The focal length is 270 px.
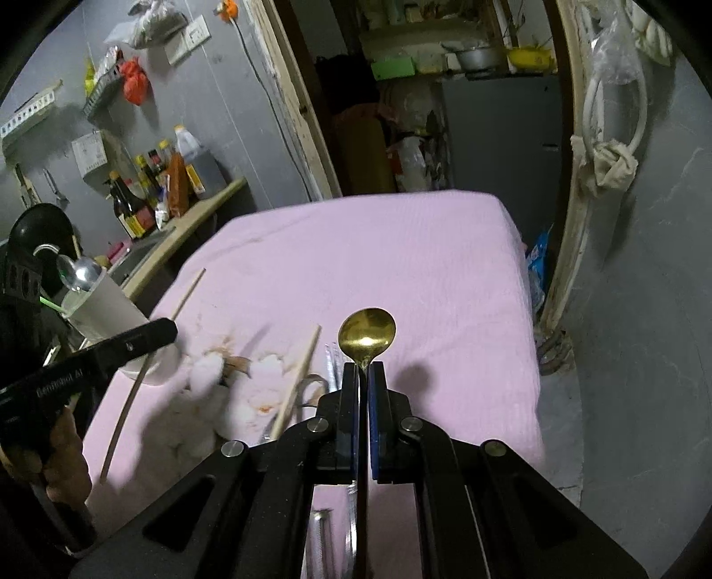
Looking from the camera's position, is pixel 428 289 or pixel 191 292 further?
pixel 191 292

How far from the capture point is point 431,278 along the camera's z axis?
23.6cm

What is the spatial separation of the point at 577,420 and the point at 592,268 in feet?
1.641

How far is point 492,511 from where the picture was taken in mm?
46

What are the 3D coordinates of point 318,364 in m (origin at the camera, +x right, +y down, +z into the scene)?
(-0.030, 0.050, 0.204)

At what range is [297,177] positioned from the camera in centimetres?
68.6

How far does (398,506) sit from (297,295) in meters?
0.205

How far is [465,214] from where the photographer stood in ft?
0.954

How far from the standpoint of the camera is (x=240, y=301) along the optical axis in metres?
0.282

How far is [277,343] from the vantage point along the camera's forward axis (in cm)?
22.8

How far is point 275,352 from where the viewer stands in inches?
8.73

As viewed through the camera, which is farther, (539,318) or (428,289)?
(539,318)

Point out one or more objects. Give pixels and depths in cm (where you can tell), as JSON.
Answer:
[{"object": "white utensil holder", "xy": [106, 312]}, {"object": "fork", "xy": [332, 361], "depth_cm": 20.3}, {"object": "tablecloth", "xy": [422, 275], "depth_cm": 24.1}, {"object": "silver spoon", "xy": [82, 269]}, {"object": "gold spoon", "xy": [367, 332], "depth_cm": 13.0}]

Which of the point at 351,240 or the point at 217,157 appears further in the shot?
the point at 217,157

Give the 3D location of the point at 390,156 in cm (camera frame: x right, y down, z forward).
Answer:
(18.1, -81.4, 138.9)

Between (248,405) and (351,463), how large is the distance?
0.153m

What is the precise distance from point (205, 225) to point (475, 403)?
31.42 inches

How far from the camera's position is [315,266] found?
287 millimetres
